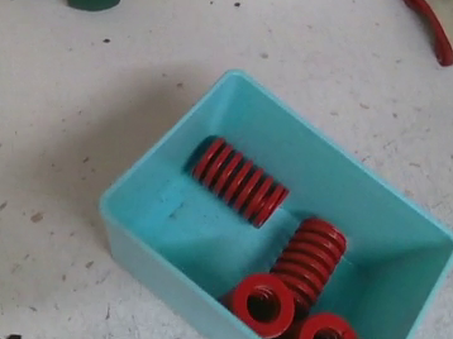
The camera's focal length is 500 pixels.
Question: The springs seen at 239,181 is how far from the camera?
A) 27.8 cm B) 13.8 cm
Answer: A

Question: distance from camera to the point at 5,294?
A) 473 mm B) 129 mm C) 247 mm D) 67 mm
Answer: C

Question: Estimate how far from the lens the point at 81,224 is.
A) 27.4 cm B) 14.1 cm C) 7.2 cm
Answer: A

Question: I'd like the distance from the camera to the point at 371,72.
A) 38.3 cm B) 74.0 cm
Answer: A

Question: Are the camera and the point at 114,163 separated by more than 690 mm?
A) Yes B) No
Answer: B

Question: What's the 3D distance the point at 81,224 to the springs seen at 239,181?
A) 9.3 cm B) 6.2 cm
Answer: A

